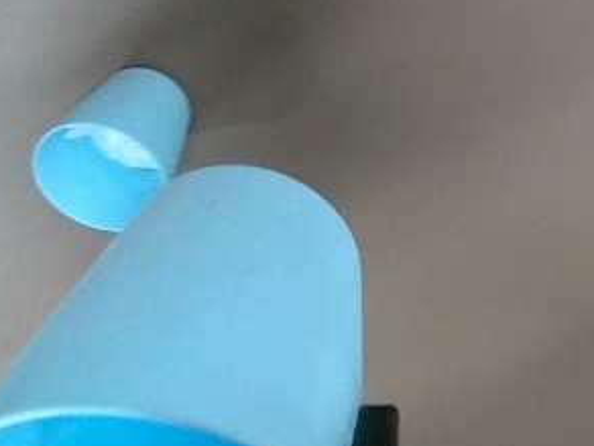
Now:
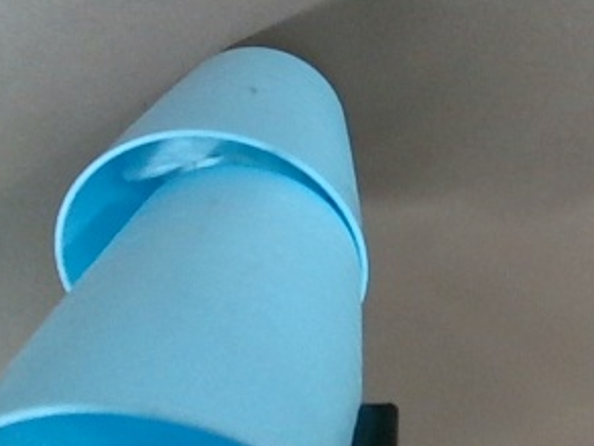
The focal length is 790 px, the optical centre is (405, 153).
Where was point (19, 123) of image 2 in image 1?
[27, 98]
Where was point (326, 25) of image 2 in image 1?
[173, 49]
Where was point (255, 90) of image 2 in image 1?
[126, 92]
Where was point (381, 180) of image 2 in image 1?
[214, 123]
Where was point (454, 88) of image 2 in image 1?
[244, 77]
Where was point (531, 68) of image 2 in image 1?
[281, 67]
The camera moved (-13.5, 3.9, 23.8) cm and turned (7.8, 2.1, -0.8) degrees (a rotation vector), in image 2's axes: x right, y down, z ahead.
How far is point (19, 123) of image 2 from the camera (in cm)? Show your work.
Match in image 1: (27, 98)
Lens distortion: small
Without the rotation = (27, 98) rotated by (-7.8, -2.1, 0.8) degrees = (-9, 200)
Parallax in y = 200 - 123 = 77 px
Pixels from centre = 200 - 153 = 47 px
Depth = (focal length * move down - pixels from centre * move ahead) / parallax = (790 * 3.9 - 47 * 23.8) / 77 = (3081 - 1118.6) / 77 = 1962.4 / 77 = 25.5 cm
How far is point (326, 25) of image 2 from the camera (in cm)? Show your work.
Match in image 1: (173, 49)
Lens distortion: small
Without the rotation = (173, 49) rotated by (-7.8, -2.1, 0.8) degrees = (144, 153)
Parallax in x = 144 - 326 = -182 px
Pixels from centre = 144 - 405 = -261 px
Depth = (focal length * move right - pixels from centre * move ahead) / parallax = (790 * (-13.5) - (-261) * 23.8) / (-182) = (-10665 - (-6211.8)) / (-182) = -4453.2 / (-182) = 24.5 cm
